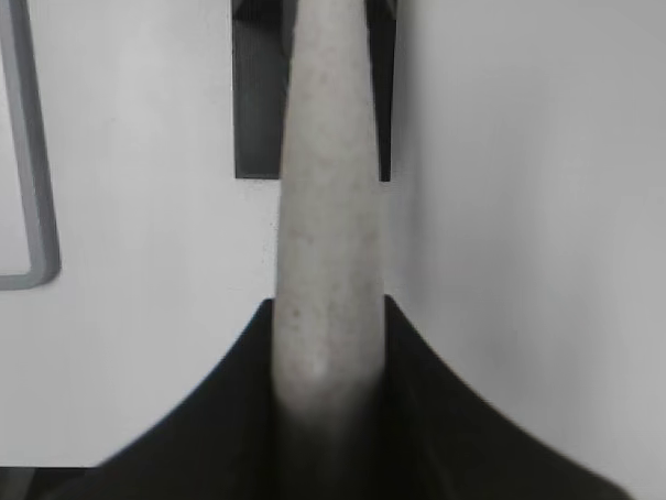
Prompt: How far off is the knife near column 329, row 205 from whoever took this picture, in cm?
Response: 8 cm

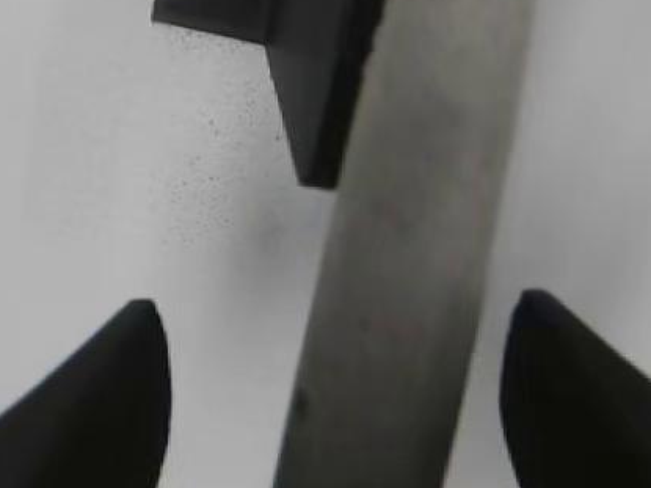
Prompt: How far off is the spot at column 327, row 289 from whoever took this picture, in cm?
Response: 8 cm

